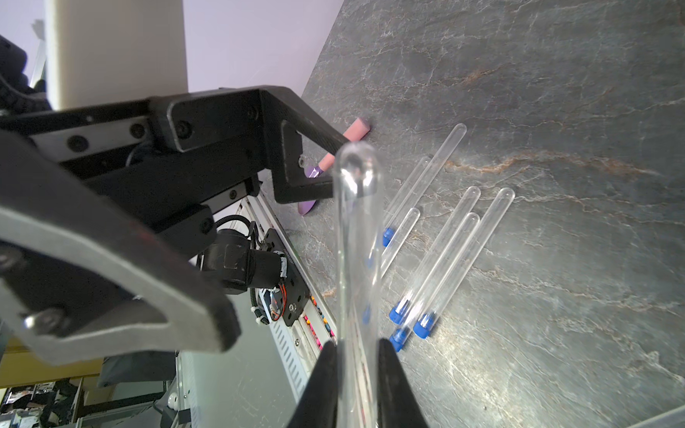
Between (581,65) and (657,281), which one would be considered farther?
(581,65)

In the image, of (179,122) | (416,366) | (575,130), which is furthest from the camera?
(416,366)

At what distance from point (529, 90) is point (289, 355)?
458mm

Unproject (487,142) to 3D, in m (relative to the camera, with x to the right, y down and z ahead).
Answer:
(0.151, -0.069, 0.262)

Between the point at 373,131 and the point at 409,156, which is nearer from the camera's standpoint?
the point at 409,156

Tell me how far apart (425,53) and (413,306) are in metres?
0.31

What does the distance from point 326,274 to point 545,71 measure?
0.35 m

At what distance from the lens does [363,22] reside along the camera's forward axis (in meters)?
0.48

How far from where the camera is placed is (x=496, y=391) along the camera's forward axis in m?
0.21

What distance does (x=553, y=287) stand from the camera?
0.20 metres

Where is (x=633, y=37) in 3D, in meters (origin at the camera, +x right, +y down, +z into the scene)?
(0.233, -0.132, 0.193)

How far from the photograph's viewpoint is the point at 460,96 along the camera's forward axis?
0.975 feet

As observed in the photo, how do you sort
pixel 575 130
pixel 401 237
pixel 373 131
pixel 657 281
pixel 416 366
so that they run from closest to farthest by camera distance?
pixel 657 281 < pixel 575 130 < pixel 416 366 < pixel 401 237 < pixel 373 131

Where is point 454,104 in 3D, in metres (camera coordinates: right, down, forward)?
(0.134, -0.122, 0.301)

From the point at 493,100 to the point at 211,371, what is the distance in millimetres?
742

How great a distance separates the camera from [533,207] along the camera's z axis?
220 millimetres

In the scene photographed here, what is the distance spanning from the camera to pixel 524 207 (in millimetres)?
225

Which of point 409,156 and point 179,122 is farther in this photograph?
point 409,156

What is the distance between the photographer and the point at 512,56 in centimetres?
26.1

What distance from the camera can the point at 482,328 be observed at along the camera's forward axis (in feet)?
0.75

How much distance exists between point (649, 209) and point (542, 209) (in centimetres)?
6.1

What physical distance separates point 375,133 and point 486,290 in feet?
0.83

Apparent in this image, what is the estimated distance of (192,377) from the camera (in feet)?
2.30
